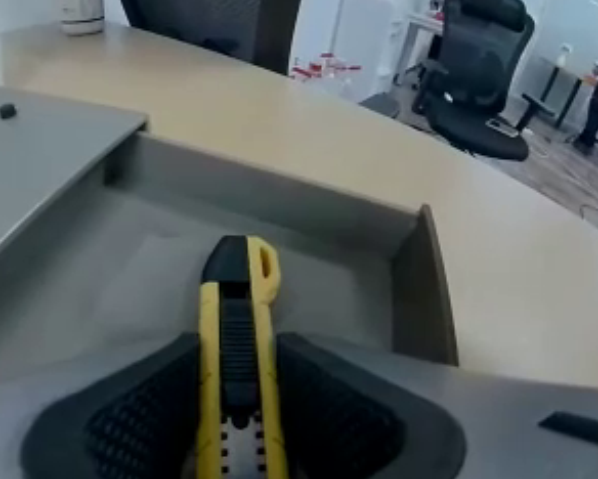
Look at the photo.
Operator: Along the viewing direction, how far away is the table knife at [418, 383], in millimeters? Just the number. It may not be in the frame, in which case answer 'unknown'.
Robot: unknown
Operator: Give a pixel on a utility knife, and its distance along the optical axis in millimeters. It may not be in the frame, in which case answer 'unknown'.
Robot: [238, 443], 89 mm
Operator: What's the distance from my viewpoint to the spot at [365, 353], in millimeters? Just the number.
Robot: 92
